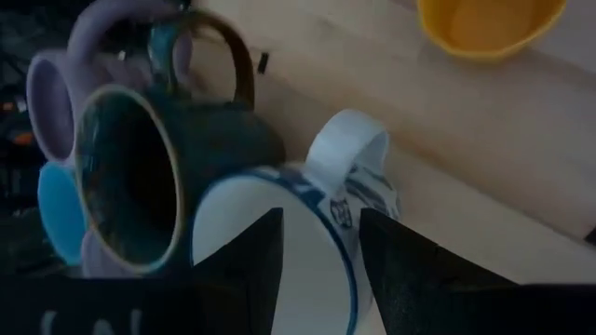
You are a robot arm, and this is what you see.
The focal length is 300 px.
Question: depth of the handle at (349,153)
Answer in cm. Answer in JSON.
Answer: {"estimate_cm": 11.9}

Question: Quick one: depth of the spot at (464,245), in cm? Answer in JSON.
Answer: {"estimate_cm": 17.0}

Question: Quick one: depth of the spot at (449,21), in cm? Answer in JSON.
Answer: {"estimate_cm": 27.4}

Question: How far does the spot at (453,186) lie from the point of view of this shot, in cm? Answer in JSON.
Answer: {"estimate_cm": 17.1}

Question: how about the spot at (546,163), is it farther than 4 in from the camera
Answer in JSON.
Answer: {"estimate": true}

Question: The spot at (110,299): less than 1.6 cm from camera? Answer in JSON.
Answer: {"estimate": false}

